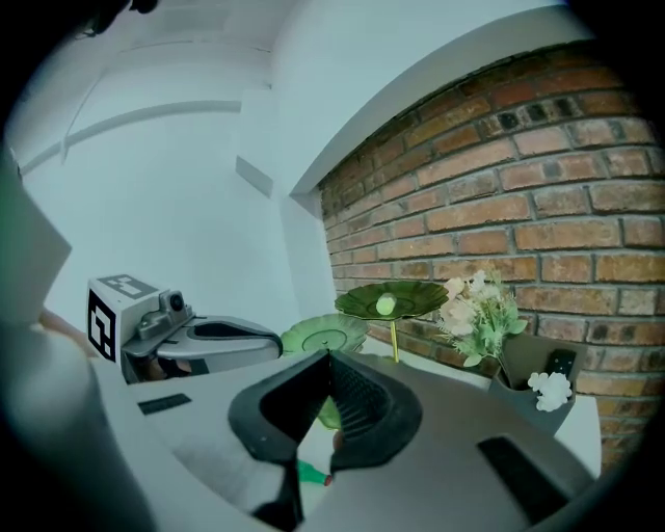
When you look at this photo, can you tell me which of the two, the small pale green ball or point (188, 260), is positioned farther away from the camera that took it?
point (188, 260)
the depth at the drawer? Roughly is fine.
The camera can't see the drawer from here.
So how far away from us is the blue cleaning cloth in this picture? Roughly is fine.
I can't find the blue cleaning cloth in this picture.
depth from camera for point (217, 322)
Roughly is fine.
13 cm
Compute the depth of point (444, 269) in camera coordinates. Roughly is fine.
34 cm
